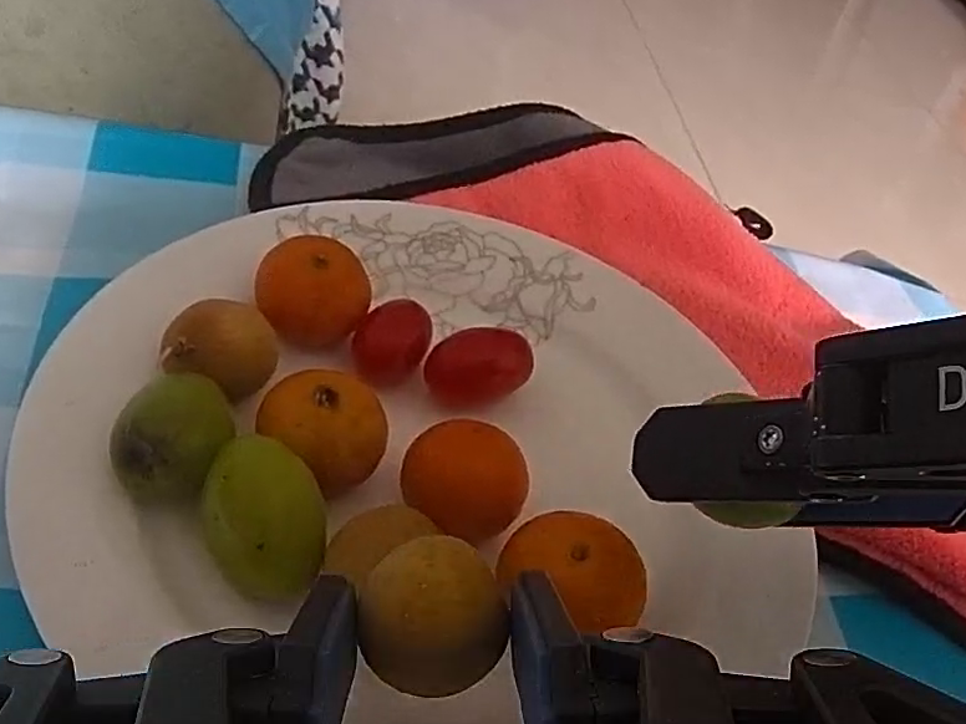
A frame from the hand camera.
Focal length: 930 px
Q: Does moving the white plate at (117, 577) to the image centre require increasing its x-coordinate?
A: Yes.
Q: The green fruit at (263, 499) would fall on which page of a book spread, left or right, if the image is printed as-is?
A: Left.
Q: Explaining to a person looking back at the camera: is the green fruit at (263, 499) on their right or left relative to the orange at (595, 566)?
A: Right.
